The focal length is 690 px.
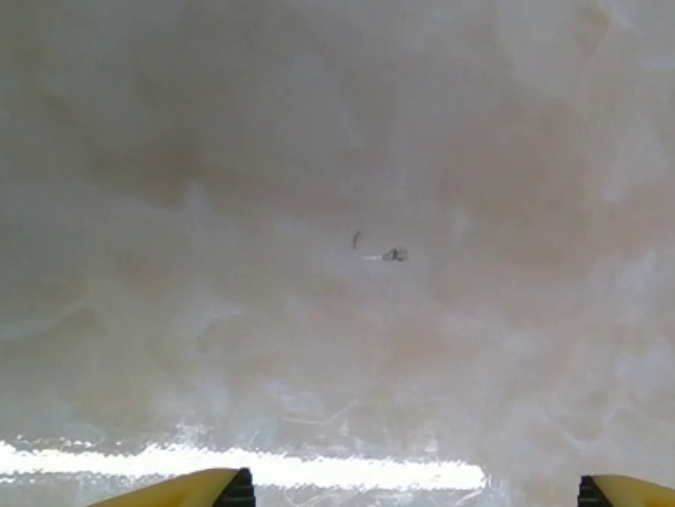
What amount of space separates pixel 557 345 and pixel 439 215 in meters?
0.049

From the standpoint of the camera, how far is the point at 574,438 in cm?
17.6

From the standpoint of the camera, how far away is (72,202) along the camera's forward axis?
13.2 cm

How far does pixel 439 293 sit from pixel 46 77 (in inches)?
3.55

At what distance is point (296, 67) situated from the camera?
0.139 m

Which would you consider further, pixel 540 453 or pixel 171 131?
pixel 540 453

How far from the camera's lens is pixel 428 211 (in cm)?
15.2

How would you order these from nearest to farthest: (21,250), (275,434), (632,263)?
(21,250) → (275,434) → (632,263)

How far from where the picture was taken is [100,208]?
133 mm

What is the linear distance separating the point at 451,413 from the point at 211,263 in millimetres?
68

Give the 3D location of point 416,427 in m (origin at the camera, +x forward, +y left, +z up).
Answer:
(0.161, -0.019, -0.041)

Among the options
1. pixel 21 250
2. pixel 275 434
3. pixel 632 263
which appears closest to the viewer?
pixel 21 250

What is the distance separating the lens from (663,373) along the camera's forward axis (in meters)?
0.181

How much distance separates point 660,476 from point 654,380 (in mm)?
30

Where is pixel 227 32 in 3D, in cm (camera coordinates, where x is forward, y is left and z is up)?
(13.4, 2.1, 4.2)

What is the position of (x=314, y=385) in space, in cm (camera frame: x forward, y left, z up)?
(15.2, 0.5, -2.9)

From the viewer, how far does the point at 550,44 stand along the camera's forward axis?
154 millimetres

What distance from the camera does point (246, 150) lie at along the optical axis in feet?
0.456

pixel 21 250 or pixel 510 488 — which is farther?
pixel 510 488

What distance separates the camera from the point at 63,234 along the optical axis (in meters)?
0.132

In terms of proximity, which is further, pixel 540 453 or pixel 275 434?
pixel 540 453

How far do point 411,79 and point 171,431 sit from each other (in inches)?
3.50
